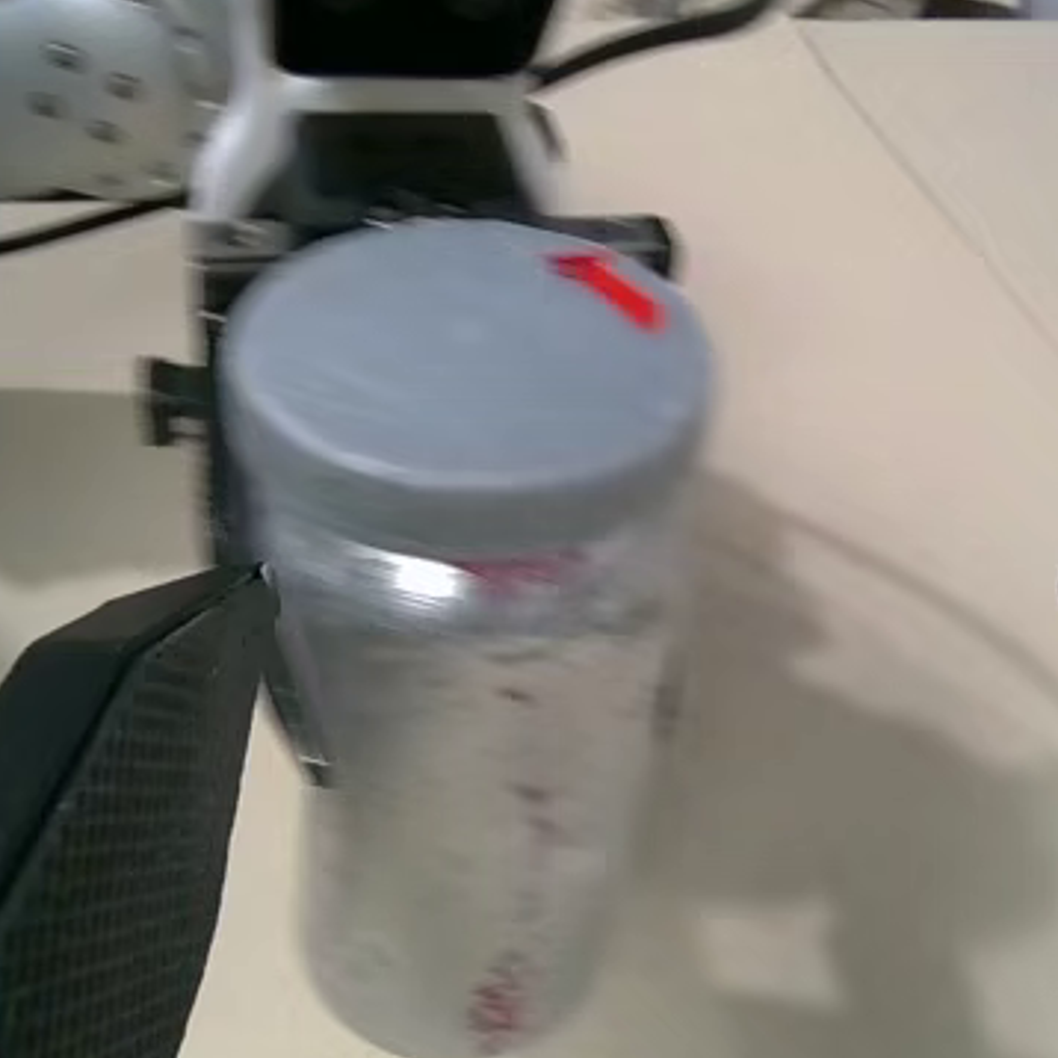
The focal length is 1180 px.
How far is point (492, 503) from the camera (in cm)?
10.3
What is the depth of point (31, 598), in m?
0.325
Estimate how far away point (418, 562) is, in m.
0.104
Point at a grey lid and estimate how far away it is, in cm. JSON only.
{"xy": [432, 388], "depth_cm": 10.8}
